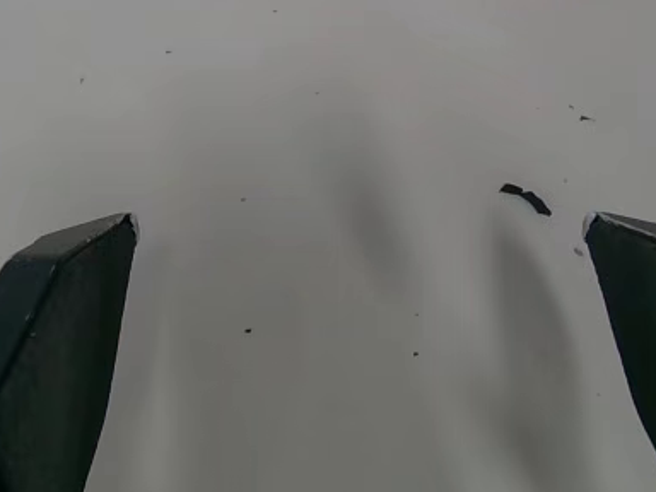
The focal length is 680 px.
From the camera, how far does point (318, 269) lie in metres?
0.135

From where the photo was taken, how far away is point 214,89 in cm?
14.6

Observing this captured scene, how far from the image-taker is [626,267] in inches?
3.76

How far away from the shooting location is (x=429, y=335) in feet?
0.434

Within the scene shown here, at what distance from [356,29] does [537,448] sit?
96mm

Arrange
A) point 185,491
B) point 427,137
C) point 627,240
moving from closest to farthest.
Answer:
1. point 627,240
2. point 185,491
3. point 427,137

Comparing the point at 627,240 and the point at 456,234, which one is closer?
the point at 627,240

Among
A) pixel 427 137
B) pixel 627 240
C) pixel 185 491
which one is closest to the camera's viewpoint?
pixel 627 240

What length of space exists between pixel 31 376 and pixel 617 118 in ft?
0.431

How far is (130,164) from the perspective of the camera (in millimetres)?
139

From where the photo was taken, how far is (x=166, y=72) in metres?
0.146

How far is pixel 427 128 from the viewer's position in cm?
14.6

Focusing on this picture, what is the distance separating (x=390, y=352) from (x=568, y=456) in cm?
3.7

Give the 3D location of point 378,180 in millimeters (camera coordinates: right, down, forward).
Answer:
(10, -14, 142)

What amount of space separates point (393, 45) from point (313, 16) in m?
0.020

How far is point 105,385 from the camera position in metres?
0.090

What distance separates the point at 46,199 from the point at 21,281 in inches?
2.75

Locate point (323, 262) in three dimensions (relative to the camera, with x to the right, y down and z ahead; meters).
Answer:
(-0.001, 0.003, 0.136)

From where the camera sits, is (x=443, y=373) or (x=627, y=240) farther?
(x=443, y=373)

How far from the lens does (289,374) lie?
128 millimetres

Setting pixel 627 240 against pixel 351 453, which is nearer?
pixel 627 240

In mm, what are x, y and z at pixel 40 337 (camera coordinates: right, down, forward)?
(-29, 9, 68)
